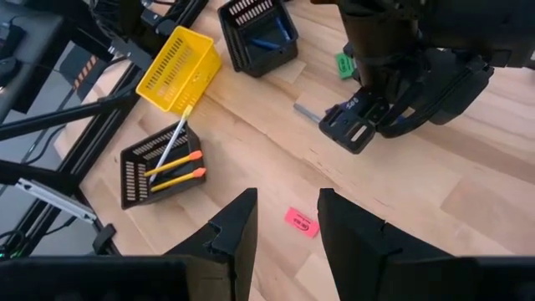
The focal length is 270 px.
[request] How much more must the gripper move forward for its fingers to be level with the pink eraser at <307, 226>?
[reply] 8.4 in
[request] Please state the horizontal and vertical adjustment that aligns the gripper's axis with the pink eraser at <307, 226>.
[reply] 1.8 in right / 6.6 in down
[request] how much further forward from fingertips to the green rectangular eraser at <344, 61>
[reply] 13.5 in
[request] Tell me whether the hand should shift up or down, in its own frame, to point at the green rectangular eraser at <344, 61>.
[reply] up
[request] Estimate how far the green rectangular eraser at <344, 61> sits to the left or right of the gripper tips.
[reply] 4.4 in right
